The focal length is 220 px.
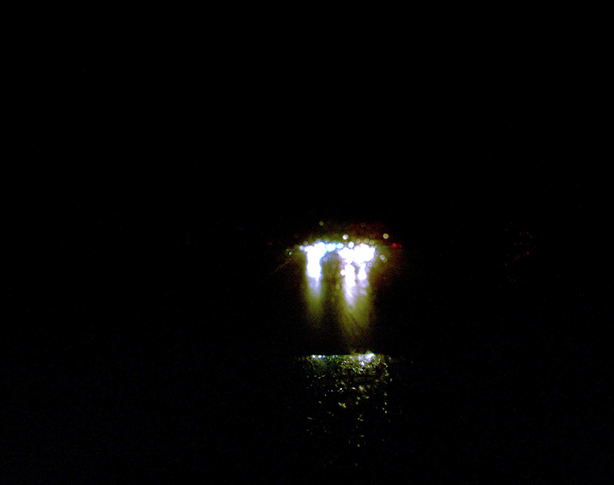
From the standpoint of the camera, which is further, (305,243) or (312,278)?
(305,243)

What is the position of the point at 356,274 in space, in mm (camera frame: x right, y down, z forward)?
(2645, 1642, 11842)

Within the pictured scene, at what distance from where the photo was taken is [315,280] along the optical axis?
955cm

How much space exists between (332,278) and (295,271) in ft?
11.7

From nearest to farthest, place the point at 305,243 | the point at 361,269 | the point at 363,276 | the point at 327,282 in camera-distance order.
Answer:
the point at 327,282 < the point at 363,276 < the point at 361,269 < the point at 305,243

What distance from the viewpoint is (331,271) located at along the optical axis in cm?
1283

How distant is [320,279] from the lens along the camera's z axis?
9858 mm

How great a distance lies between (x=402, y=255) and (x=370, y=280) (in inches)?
639

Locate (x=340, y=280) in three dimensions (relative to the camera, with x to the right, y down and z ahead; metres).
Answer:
(1.45, 1.60, 9.66)

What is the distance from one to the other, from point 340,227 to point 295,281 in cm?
716

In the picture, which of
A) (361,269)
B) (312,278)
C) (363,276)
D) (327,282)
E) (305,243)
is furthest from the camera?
(305,243)

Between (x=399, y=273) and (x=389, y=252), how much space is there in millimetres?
17361

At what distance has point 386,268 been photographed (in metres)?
15.2

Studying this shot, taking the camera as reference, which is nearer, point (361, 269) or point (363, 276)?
point (363, 276)

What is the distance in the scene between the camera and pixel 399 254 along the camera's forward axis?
2544 cm

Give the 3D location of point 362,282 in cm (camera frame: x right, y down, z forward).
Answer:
(232, 160, 919)

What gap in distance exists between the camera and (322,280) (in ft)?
31.4

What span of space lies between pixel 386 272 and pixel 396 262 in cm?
984

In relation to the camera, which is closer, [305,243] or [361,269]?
[361,269]

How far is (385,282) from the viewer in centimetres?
937

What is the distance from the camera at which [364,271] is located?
13.1 m

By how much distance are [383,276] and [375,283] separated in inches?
85.8

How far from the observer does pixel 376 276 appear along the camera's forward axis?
11278 millimetres
